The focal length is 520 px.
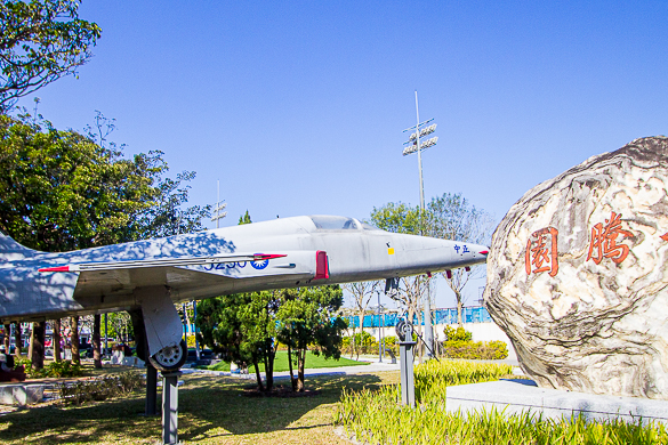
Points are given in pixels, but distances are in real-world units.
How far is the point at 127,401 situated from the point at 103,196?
7784 mm

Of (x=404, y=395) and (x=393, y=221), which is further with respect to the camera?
(x=393, y=221)

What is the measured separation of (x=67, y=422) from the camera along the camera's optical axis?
33.6 feet

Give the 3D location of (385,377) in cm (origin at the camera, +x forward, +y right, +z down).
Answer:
(1825, 182, 561)

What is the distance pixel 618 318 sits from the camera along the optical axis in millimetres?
7618

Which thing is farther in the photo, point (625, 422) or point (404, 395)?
point (404, 395)

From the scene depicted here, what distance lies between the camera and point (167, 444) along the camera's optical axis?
770cm

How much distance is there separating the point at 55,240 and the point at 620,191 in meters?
17.3

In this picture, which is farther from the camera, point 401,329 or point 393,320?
point 393,320

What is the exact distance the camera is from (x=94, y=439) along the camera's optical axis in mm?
8442

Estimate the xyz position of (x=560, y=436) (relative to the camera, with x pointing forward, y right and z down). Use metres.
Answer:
(6.24, 2.76, 2.64)

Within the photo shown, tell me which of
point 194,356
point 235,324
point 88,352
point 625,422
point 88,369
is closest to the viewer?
point 625,422

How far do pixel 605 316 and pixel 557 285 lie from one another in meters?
0.80

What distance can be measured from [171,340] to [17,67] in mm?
5869

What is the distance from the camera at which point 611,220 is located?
8.01 meters

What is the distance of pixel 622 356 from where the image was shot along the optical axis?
7.68 metres

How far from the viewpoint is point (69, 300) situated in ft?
26.9

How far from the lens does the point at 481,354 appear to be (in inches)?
1043

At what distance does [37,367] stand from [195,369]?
755cm

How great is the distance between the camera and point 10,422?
10.4 m

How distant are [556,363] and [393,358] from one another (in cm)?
2355

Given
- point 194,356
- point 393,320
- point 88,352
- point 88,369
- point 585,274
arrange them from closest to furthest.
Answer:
point 585,274, point 88,369, point 194,356, point 88,352, point 393,320

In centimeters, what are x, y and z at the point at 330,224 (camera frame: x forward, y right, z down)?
(1040, -8, 7)
